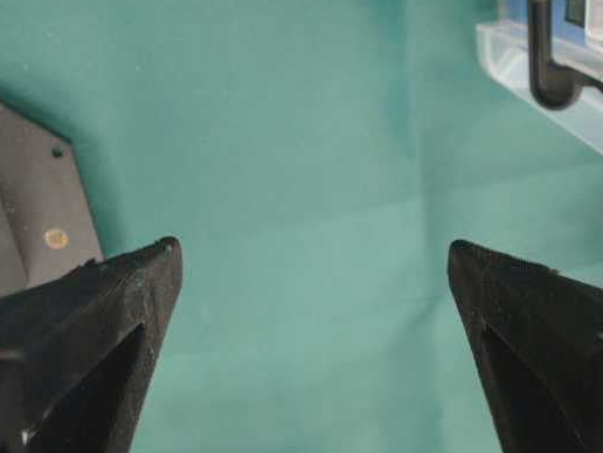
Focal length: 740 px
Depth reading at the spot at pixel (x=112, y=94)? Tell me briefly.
Roughly 375 millimetres.
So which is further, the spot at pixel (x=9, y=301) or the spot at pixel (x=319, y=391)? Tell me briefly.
Looks like the spot at pixel (x=319, y=391).
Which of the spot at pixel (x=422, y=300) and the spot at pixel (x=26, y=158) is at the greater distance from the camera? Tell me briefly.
I think the spot at pixel (x=422, y=300).
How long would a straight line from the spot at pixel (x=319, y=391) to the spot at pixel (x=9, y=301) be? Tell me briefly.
Around 372 millimetres.
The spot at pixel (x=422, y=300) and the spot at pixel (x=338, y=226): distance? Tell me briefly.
roughly 77 millimetres
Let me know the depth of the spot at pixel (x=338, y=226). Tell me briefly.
About 427 millimetres from the camera.
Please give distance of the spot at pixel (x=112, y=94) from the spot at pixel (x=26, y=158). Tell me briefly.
Best guess: 53 millimetres.
